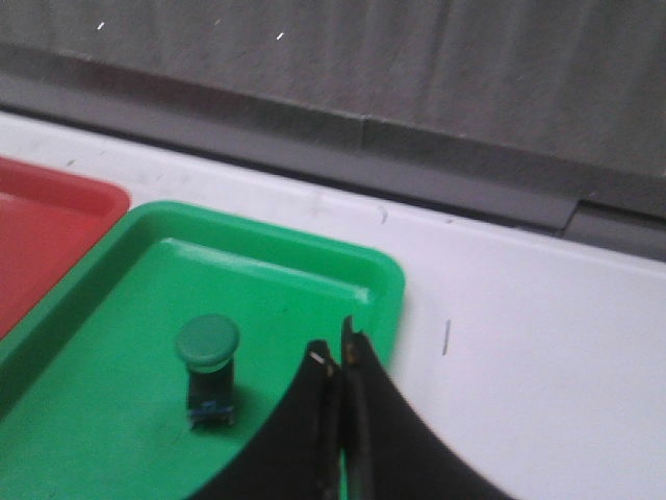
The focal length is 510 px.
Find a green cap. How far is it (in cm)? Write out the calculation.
Pixel: (206, 343)
Edge pixels: (176, 342), (238, 342)
Size in the image = 238 - 176 = 62 px
True size: about 3.7 cm
Distance = focal length * true size / size in the image = 510 * 3.7 / 62 = 30.4 cm
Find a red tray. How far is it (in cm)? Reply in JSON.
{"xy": [56, 214], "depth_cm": 50.5}
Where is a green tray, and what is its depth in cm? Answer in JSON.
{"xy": [96, 427], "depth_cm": 34.4}
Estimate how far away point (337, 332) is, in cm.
42.1
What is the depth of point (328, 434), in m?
0.079
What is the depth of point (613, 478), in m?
0.347
